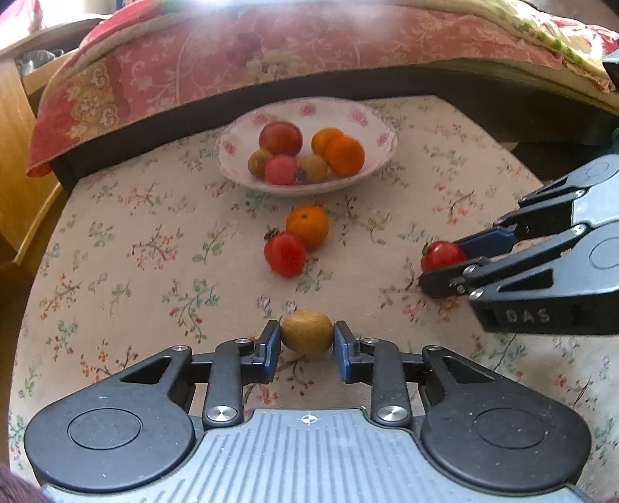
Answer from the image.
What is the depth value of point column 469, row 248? Approx. 17.3 centimetres
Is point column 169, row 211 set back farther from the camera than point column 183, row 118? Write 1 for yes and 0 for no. 0
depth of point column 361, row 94 Approx. 35.8 centimetres
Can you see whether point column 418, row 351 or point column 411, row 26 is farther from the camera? Point column 411, row 26
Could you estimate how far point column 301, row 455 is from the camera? Approx. 4.9 centimetres
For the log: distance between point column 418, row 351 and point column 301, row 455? Approx. 13.2 centimetres
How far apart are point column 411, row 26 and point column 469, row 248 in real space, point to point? Approx. 34.9 centimetres
